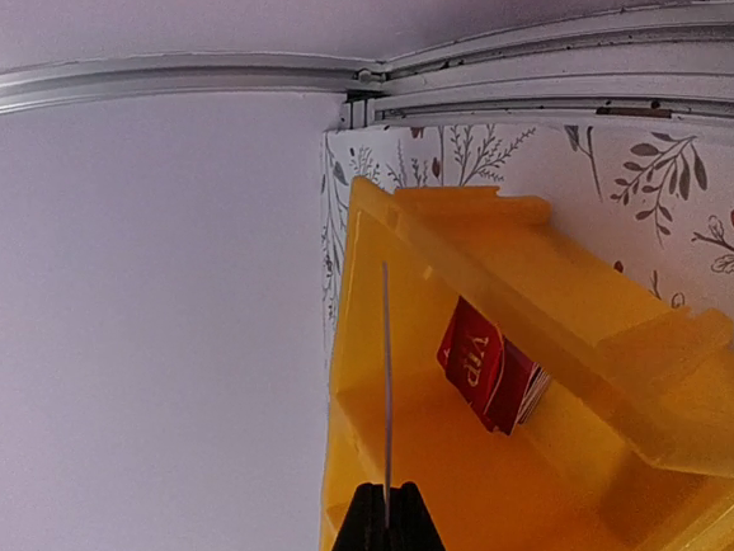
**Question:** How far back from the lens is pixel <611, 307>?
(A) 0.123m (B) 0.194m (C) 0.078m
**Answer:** A

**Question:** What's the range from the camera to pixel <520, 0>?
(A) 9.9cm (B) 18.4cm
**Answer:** B

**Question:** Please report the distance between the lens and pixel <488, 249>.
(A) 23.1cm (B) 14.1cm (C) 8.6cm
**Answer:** B

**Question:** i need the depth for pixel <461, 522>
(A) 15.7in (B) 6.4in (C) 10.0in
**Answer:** B

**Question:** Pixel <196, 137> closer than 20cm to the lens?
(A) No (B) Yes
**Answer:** A

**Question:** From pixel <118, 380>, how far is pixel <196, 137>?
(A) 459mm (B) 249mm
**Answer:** B

